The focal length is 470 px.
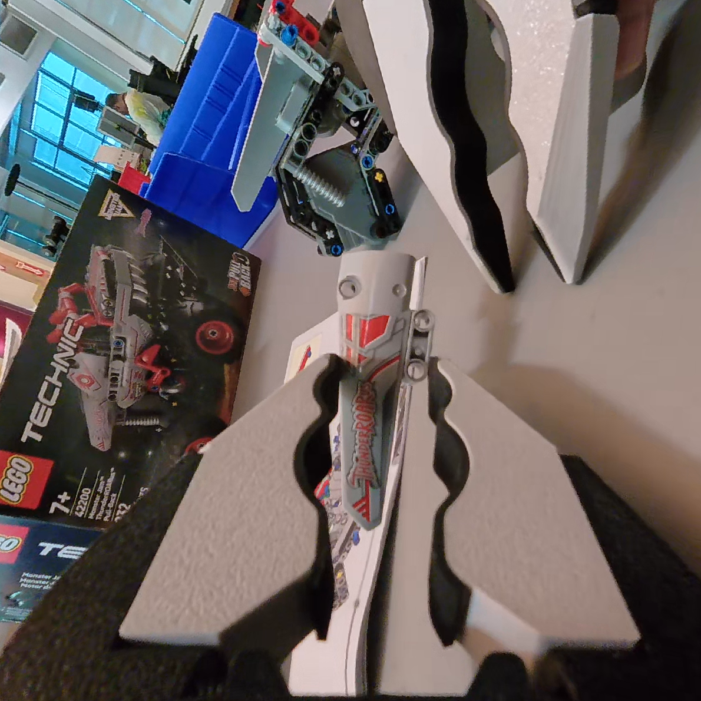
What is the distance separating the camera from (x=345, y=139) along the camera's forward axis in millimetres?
416

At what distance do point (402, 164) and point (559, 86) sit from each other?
0.562 feet

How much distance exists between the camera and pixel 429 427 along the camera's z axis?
0.18m

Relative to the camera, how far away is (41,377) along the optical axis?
314mm

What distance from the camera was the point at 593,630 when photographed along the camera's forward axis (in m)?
0.06

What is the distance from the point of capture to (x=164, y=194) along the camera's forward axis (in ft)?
1.57

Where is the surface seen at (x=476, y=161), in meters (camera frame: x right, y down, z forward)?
(0.043, -0.060, 0.163)

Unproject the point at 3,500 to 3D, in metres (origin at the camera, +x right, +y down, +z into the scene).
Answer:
(-0.195, 0.087, 0.273)

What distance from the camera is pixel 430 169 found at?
165mm

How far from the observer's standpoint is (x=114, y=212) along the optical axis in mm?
396

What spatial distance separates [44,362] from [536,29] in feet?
1.05

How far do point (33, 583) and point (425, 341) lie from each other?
304 mm

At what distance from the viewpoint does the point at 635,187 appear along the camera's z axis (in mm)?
144

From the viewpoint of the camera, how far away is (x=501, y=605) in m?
0.06

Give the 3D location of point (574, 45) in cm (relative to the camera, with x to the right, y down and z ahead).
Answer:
(5.3, -6.9, 11.7)
